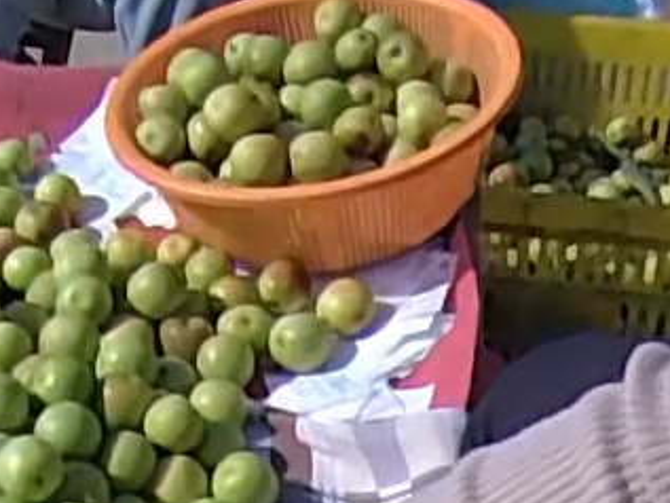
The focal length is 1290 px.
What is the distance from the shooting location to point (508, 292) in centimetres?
117.5

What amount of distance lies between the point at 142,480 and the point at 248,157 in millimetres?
253

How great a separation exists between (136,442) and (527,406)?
7.90 inches

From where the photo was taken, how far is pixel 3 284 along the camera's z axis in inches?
33.11

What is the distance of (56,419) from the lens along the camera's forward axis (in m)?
0.64

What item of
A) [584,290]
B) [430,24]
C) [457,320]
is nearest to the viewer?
[457,320]

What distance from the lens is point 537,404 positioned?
659 mm

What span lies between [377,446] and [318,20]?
1.302 ft

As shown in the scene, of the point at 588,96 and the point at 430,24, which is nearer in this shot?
the point at 430,24

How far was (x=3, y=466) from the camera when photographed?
615 millimetres

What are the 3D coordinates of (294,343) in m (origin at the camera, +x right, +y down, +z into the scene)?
(-0.023, 0.054, 0.753)

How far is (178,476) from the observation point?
2.141ft

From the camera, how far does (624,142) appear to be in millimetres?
1379

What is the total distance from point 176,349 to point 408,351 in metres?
0.14

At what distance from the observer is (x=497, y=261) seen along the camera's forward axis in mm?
1169

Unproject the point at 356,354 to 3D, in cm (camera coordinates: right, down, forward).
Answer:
(1.3, 6.1, 76.3)

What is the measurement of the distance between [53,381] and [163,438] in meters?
0.06

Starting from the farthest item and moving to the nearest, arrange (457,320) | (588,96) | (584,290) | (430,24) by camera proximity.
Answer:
(588,96) > (584,290) > (430,24) > (457,320)

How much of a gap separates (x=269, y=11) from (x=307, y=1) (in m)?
0.03

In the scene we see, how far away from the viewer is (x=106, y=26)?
1.41m

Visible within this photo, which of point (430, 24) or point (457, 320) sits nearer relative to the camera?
point (457, 320)

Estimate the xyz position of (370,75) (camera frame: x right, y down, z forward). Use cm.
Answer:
(2.4, -11.8, 87.2)
